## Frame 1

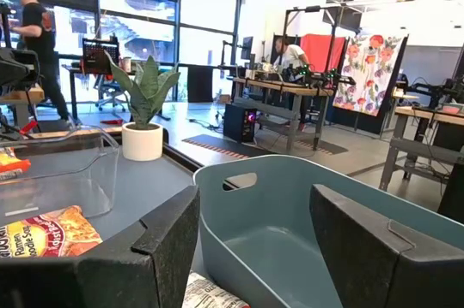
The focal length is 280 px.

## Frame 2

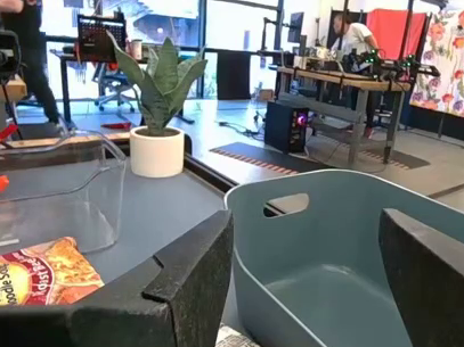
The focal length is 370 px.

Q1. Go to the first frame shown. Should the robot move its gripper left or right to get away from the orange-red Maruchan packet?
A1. right

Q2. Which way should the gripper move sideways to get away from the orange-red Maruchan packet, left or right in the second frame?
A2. right

